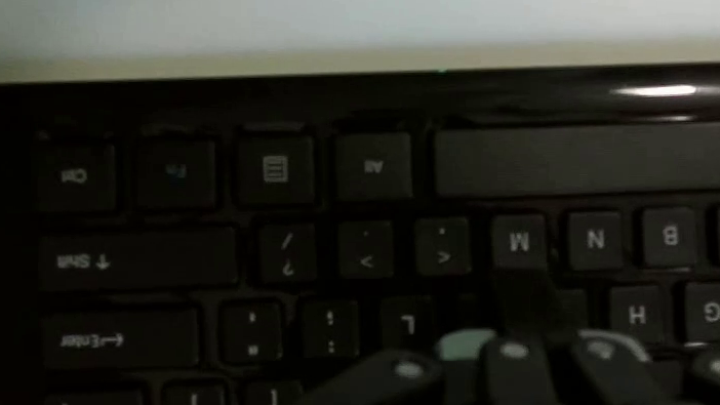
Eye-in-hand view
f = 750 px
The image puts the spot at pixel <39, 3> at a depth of 197 millimetres.
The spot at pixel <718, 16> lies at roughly 203 millimetres from the camera.
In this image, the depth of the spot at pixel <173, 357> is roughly 180 millimetres.
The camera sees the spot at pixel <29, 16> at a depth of 197 millimetres.
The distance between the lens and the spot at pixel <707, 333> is 185 millimetres.
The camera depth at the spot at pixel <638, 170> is 187 millimetres.
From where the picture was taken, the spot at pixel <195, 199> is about 182 millimetres away.
